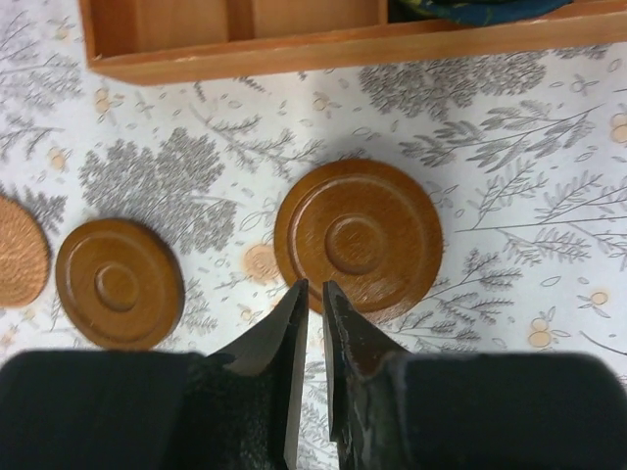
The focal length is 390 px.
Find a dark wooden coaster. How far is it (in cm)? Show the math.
Position in the image: (358, 225)
Endpoints: (275, 225), (441, 252)
Apparent size = √((441 − 275)² + (252 − 225)²) = 168 px
Actual size ≈ 10.8 cm
Depth = focal length × actual size ÷ apparent size = 390 × 10.8 ÷ 168 = 25.1 cm
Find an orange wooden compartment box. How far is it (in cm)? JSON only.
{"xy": [140, 41], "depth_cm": 25.6}
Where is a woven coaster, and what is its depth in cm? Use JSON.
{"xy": [24, 255], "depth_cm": 31.0}
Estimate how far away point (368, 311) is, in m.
0.254
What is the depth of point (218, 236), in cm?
27.8
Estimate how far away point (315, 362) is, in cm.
28.1
